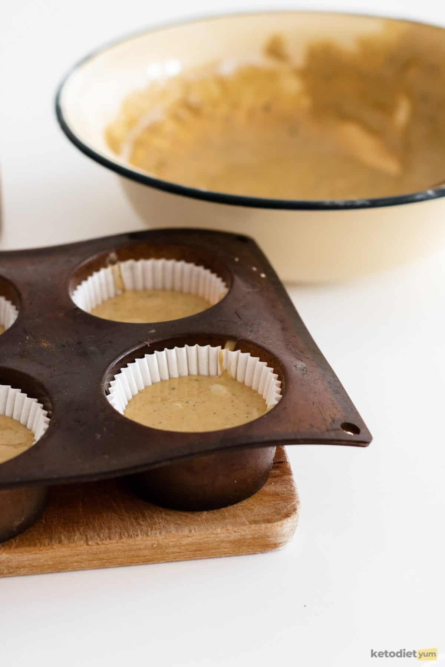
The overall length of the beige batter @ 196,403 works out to 53 millimetres.
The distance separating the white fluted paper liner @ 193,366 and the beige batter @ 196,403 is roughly 24 millimetres.
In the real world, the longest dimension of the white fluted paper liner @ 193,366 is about 63 millimetres.
